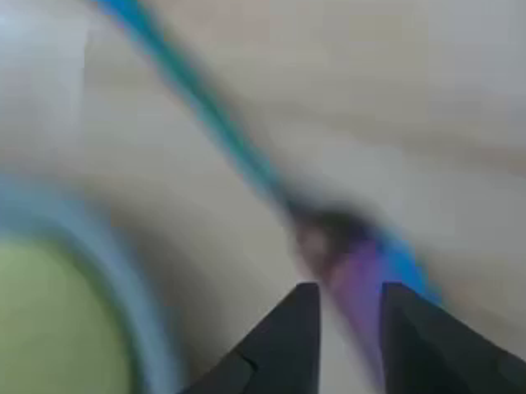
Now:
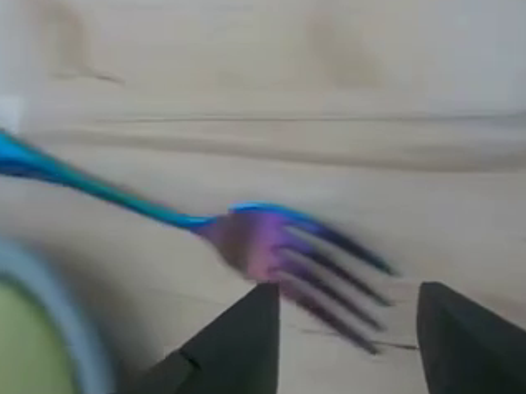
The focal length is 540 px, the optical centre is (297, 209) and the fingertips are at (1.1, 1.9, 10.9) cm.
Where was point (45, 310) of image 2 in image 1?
[101, 282]
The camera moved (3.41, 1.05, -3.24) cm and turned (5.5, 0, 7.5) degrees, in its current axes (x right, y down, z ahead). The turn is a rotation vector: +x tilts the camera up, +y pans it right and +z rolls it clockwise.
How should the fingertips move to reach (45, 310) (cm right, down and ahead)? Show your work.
Same point in image 1: (101, 282)
Lens distortion: small
Corrected for the turn = (101, 282) rotated by (-5.5, 0, -7.5) degrees = (112, 361)
Parallax in x = 112 - 45 = 67 px
Pixels from centre = 112 - 297 = -185 px
Depth = (focal length * move right - pixels from centre * move ahead) / parallax = (540 * 3.41 - (-185) * (-3.24)) / 67 = (1841.4 - 599.4) / 67 = 1242 / 67 = 18.5 cm
Right of the camera = (x - centre x) * depth / focal length = (45 - 297) * 18.5 / 540 = -8.6 cm
Down from the camera = (y - centre y) * depth / focal length = (310 - 209) * 18.5 / 540 = 3.5 cm
Offset = (right, down, depth) - fingertips = (-8.6, 3.5, 18.5) - (1.1, 1.9, 10.9) = (-9.7, 1.6, 7.6) cm
Between the fingers? no
